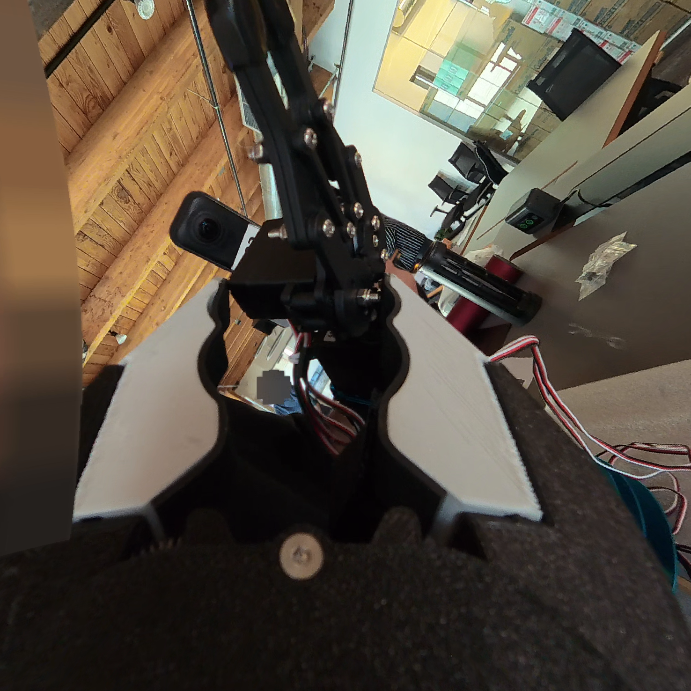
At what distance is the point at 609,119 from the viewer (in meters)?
1.582

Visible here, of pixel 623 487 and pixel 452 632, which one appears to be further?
pixel 623 487

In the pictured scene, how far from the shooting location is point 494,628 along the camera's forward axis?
0.050 metres

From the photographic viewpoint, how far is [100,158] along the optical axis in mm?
2300

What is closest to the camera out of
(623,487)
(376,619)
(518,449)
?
(376,619)

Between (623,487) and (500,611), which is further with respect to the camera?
(623,487)

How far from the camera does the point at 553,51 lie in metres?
3.768

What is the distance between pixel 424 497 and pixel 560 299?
56.4cm

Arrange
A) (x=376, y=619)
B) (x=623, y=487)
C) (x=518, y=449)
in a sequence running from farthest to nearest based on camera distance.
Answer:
(x=623, y=487), (x=518, y=449), (x=376, y=619)

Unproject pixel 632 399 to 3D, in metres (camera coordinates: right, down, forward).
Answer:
(0.240, 0.043, 0.357)

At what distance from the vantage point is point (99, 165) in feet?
7.537

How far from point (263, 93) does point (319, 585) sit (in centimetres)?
9.4

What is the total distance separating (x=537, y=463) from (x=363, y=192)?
8.8cm

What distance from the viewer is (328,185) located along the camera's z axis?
3.88 inches

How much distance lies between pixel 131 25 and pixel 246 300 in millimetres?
3213

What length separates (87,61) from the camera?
202.4 centimetres

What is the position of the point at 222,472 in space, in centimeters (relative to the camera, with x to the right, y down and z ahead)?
(-2.4, 2.4, 7.3)

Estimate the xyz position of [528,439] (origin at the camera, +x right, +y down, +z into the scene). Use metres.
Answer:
(0.034, 0.017, 0.078)

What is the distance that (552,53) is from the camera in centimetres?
378.0

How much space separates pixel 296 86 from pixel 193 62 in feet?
10.809

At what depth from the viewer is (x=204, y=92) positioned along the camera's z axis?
3205mm
